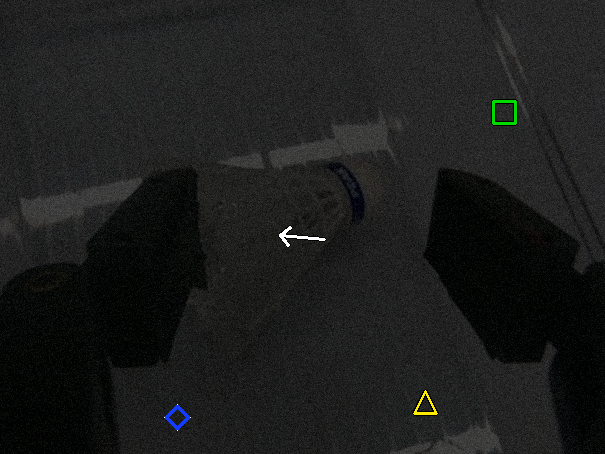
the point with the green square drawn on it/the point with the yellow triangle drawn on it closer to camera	point with the yellow triangle drawn on it
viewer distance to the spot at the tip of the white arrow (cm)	14.2
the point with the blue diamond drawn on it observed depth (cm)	15.0
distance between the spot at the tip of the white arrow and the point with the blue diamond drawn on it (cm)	7.6
